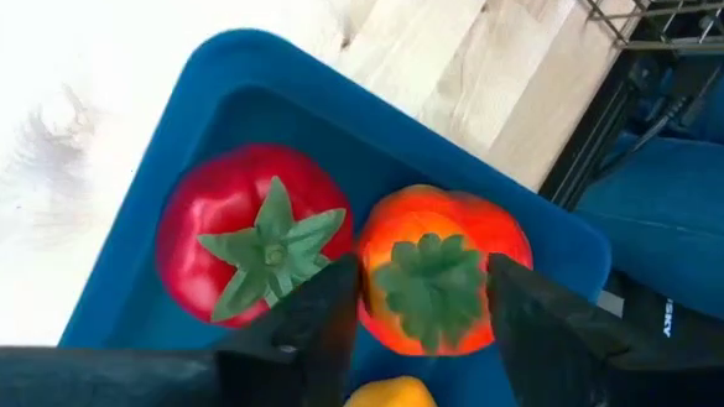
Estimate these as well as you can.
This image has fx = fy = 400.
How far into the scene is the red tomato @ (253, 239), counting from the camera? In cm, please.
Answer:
12.1 centimeters
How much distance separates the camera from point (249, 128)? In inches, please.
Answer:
6.9 inches
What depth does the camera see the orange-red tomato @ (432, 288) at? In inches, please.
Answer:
3.7 inches
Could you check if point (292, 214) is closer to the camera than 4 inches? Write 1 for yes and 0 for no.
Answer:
0
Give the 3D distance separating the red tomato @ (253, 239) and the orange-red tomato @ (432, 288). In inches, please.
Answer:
2.2 inches
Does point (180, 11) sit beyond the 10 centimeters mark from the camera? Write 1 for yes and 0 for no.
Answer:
1
